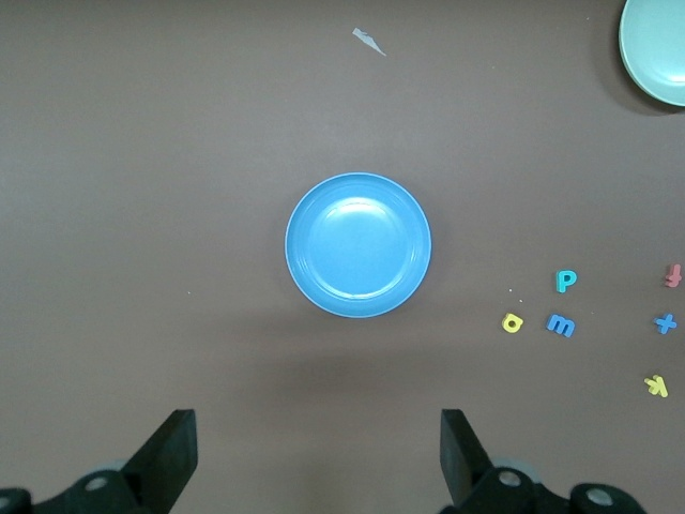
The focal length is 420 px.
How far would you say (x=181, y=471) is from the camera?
5.38 inches

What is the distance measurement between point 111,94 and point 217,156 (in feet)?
0.549

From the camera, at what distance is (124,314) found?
60.0 centimetres

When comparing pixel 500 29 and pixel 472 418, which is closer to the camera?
pixel 500 29

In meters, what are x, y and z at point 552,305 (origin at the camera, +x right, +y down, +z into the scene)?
(0.298, 0.063, 0.594)

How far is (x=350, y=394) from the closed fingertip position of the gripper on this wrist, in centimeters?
46.6

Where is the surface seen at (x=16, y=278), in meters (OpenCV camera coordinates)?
(-0.477, 0.025, 0.595)

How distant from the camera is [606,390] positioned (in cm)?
60.7

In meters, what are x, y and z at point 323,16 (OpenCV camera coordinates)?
(-0.030, -0.329, 0.553)

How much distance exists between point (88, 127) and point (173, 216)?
169 millimetres

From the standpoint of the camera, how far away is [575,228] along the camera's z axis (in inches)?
22.92

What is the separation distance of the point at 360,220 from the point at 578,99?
0.342m

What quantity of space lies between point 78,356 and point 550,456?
720mm

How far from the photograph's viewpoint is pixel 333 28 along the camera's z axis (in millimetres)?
555

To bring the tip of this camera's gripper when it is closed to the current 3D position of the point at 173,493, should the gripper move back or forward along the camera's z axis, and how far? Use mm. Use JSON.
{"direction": "back", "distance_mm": 35}

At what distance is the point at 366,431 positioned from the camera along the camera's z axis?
0.616 meters

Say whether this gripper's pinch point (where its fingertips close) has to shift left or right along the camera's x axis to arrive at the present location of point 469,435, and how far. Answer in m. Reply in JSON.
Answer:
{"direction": "right", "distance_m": 0.049}

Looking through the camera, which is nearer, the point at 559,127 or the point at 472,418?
the point at 559,127

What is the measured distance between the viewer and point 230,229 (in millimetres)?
585

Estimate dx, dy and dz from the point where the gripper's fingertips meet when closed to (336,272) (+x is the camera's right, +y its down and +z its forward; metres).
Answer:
(-0.003, -0.047, 0.418)

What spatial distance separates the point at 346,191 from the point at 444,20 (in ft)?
0.864

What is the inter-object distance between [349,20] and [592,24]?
0.326 m

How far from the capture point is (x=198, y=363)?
607 millimetres

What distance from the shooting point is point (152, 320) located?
60.0cm
